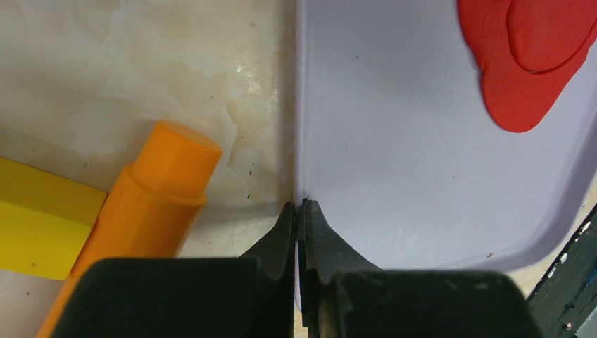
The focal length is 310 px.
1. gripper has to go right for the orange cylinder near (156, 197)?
No.
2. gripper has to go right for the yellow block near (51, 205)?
No.
